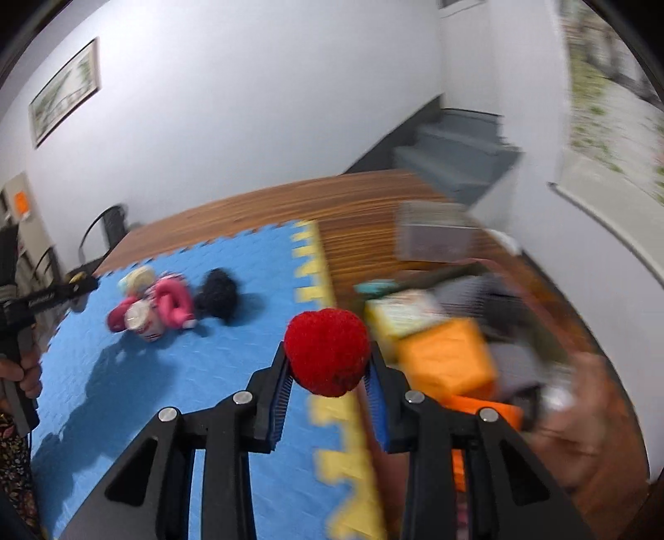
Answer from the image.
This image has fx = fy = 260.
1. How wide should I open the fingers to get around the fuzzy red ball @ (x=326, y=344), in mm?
Probably around 34mm.
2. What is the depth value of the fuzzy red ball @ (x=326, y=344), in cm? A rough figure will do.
Maybe 10cm.
